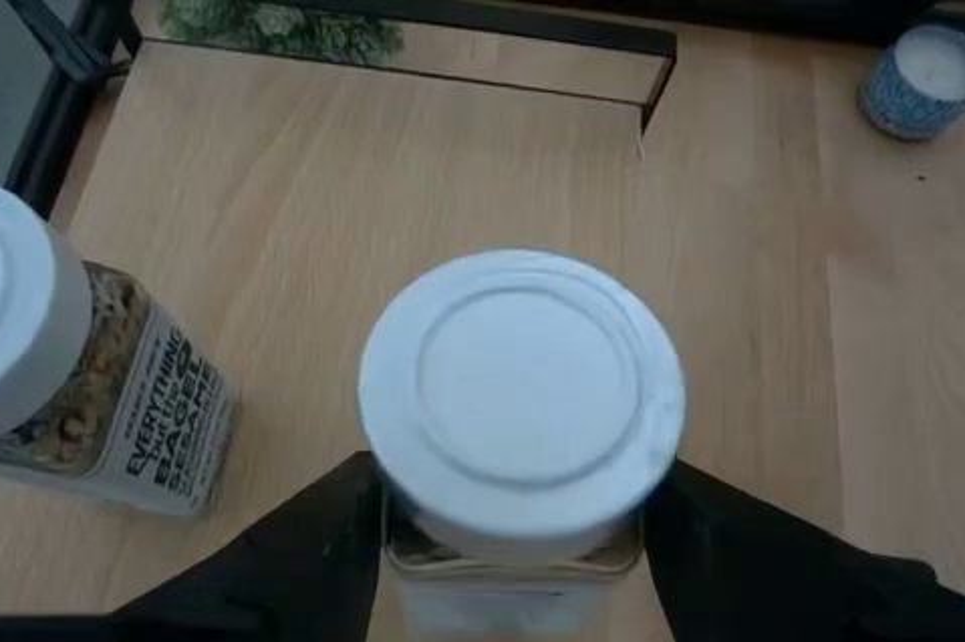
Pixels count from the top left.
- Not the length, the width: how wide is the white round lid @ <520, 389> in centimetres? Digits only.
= 4.2
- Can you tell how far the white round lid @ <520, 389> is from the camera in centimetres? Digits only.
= 8.3
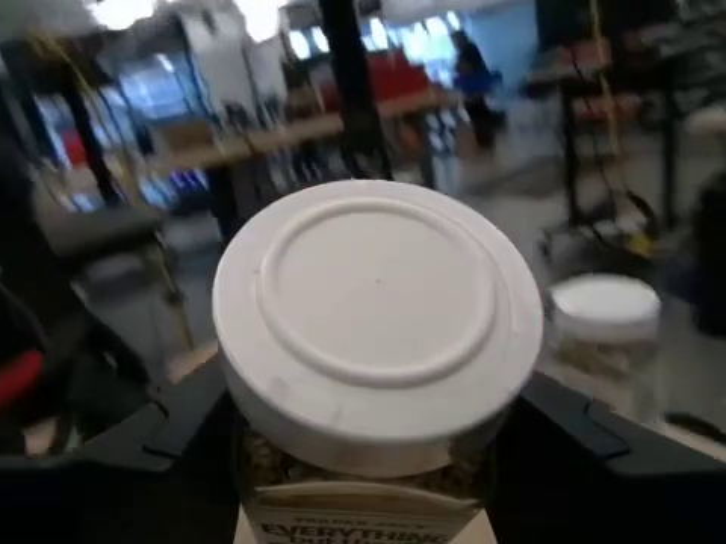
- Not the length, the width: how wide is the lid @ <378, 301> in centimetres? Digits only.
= 4.7
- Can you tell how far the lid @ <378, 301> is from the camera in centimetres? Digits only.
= 7.0
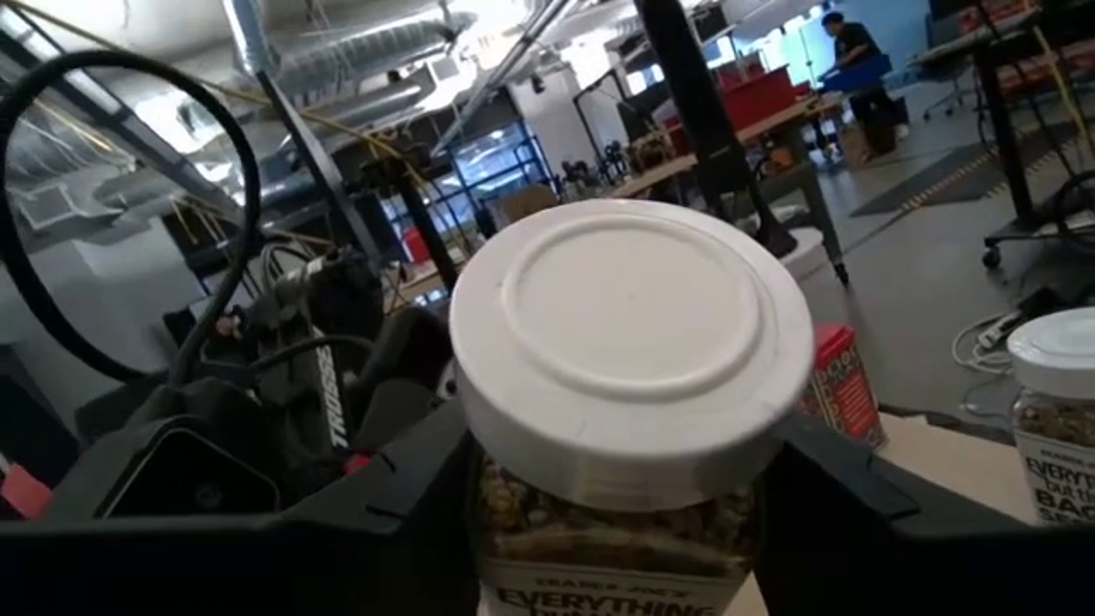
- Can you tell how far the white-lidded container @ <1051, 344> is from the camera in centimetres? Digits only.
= 19.9
